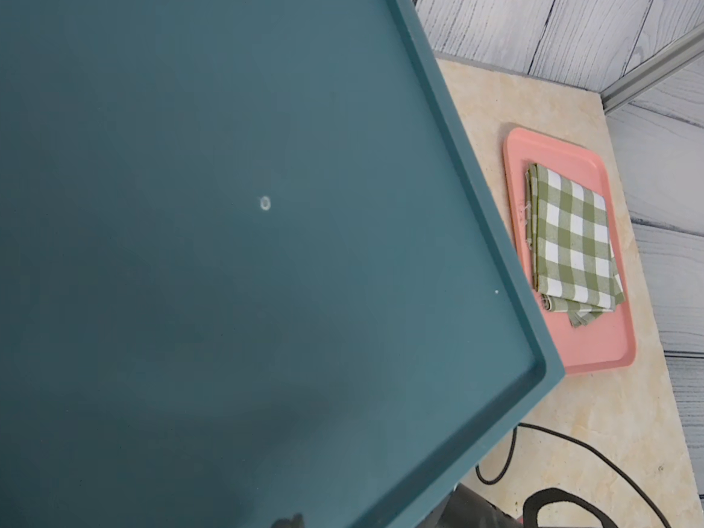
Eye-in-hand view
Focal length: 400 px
nearer of pixel (83, 463) and pixel (606, 383): pixel (83, 463)
nearer of pixel (269, 198) and pixel (50, 526): pixel (50, 526)
nearer of pixel (403, 243) and pixel (200, 102): pixel (200, 102)
